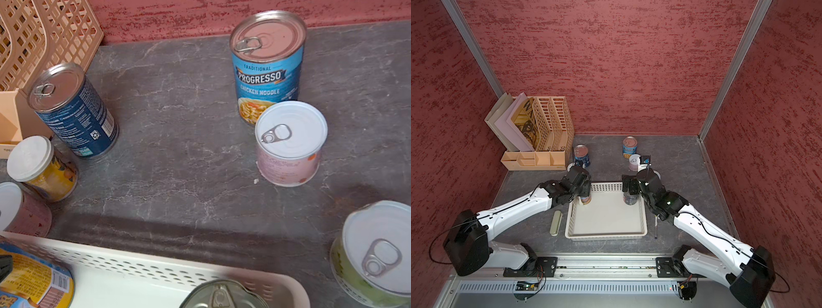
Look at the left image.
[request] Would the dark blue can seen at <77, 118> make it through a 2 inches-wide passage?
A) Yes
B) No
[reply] B) No
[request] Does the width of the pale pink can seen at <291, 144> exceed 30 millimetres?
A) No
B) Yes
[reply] B) Yes
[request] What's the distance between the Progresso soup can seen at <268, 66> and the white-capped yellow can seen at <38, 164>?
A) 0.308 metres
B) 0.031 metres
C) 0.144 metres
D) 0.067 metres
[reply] A) 0.308 metres
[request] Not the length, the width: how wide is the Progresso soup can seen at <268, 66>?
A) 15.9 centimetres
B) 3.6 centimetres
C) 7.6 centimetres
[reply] C) 7.6 centimetres
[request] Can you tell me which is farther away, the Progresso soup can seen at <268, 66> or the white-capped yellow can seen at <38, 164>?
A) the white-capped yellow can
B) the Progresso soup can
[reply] A) the white-capped yellow can
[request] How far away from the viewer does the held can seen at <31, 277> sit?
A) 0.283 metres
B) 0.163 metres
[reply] A) 0.283 metres
